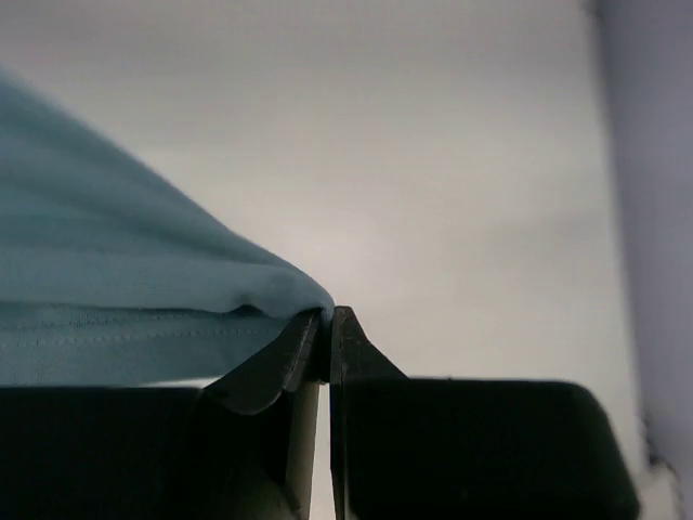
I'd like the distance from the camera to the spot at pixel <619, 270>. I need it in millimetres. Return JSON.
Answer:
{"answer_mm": 605}
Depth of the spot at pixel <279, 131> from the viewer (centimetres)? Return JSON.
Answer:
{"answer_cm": 39.2}
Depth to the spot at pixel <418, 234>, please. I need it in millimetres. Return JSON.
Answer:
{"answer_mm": 459}
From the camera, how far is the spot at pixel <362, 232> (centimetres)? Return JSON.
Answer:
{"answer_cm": 42.8}
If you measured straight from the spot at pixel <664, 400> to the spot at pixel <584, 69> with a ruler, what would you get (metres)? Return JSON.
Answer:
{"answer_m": 0.482}
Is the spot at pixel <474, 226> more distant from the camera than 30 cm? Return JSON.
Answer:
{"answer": true}
